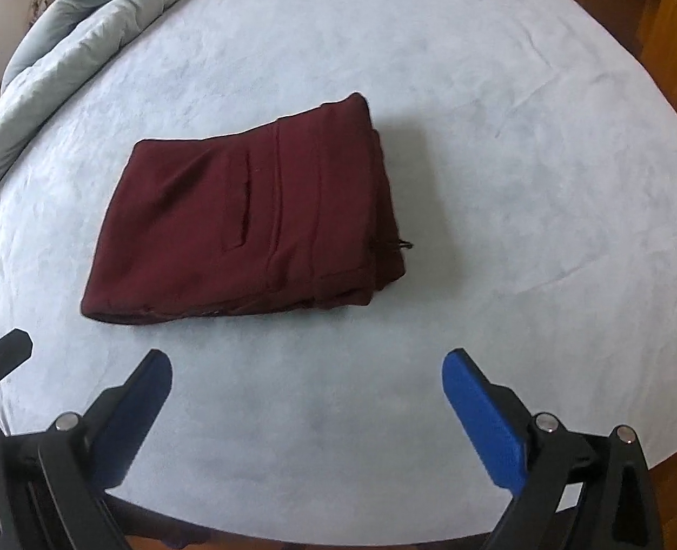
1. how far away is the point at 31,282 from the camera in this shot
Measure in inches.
It's roughly 13.8 in from the lens.
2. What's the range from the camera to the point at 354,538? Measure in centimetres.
Maybe 21.8 cm.
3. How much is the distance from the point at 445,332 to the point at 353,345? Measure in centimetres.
Best guess: 7.9 cm.
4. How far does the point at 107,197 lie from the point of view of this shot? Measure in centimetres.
It's 38.2 cm away.
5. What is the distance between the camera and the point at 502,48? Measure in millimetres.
I'd estimate 382 mm.
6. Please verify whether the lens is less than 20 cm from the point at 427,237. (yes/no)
No
